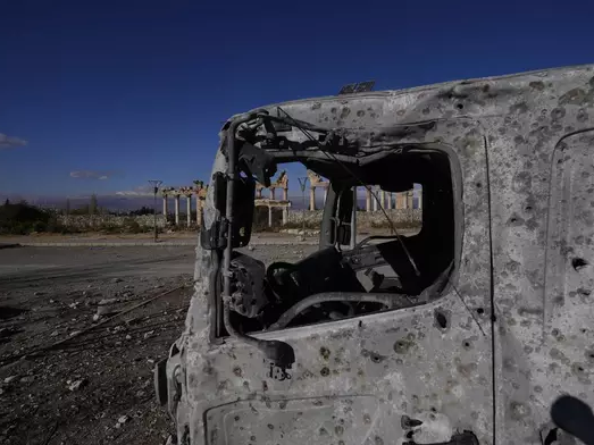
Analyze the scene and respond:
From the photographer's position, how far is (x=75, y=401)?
407cm

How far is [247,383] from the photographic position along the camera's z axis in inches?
84.1

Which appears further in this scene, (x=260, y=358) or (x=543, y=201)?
(x=260, y=358)

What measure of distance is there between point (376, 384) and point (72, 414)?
306cm

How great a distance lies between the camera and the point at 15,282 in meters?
10.8

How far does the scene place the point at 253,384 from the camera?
83.7 inches

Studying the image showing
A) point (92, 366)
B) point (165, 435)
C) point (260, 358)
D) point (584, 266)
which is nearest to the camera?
point (584, 266)

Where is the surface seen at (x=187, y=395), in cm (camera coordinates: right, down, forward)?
(-54, 86, 224)

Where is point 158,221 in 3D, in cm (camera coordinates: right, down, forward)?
(-1135, -5, 3709)

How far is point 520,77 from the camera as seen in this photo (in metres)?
1.81

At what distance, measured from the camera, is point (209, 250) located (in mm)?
2329

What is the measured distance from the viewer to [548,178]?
1.76 meters

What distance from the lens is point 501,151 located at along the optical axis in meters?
1.84

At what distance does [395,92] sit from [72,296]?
839cm

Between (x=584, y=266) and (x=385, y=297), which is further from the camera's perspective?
(x=385, y=297)

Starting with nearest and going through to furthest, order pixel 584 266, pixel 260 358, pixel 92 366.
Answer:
pixel 584 266 → pixel 260 358 → pixel 92 366

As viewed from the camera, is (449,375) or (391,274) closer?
(449,375)

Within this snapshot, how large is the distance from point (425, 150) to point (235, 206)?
3.21 ft

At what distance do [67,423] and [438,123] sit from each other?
3668 millimetres

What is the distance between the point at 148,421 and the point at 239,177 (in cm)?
253

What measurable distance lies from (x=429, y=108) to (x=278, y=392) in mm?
1483

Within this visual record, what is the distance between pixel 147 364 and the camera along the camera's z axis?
4892 mm

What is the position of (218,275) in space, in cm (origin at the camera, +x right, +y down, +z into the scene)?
(-39, 26, 224)
